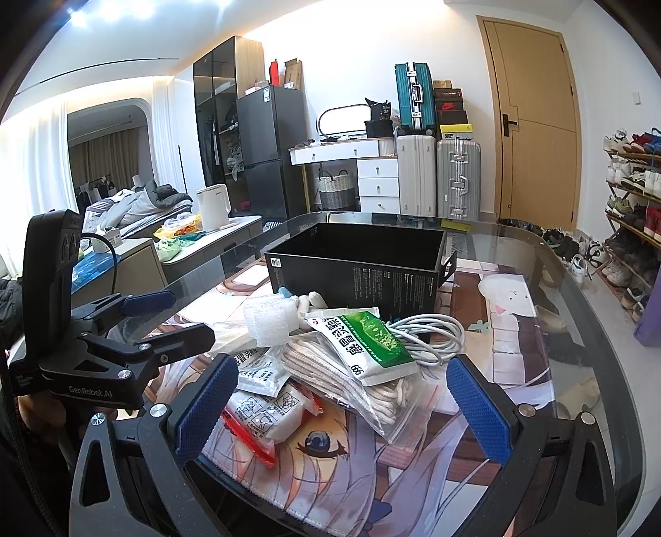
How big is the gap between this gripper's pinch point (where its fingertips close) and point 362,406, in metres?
0.039

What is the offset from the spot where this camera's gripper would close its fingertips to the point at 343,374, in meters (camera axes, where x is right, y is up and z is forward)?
(-0.001, -0.018, 0.024)

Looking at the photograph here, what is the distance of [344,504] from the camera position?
10.7cm

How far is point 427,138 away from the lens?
1.596 m

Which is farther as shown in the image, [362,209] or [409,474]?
[362,209]

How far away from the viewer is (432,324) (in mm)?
194

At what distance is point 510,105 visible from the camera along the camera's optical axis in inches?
57.02

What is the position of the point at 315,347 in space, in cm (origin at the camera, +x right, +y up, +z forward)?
(-1.9, -4.1, 17.0)

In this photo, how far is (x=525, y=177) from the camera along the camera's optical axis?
1738 mm

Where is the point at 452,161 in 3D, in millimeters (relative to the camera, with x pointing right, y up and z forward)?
(811, 921, 1587)

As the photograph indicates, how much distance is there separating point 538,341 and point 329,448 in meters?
0.224

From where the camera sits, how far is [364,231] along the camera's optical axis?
33.0 cm

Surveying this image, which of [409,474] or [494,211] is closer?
[409,474]

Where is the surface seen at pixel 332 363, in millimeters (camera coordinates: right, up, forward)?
(-7, -50, 159)

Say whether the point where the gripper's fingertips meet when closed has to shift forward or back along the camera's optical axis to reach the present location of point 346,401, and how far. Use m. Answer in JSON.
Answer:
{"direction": "forward", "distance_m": 0.023}

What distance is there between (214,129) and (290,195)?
1.382 meters

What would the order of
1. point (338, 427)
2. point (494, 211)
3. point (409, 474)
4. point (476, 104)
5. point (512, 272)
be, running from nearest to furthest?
point (409, 474), point (338, 427), point (512, 272), point (476, 104), point (494, 211)

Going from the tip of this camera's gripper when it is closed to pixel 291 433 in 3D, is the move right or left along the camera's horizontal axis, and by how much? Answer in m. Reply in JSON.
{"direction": "left", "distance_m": 0.036}

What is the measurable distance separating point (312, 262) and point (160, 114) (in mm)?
3955

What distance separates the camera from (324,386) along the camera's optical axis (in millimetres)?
161

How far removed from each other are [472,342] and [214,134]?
10.630 ft

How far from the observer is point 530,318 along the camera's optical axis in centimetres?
23.3

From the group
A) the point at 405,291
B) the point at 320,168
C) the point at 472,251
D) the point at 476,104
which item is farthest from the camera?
the point at 320,168

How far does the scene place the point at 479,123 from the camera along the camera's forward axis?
1.687 metres

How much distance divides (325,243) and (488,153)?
7.496ft

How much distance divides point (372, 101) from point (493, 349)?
213.1cm
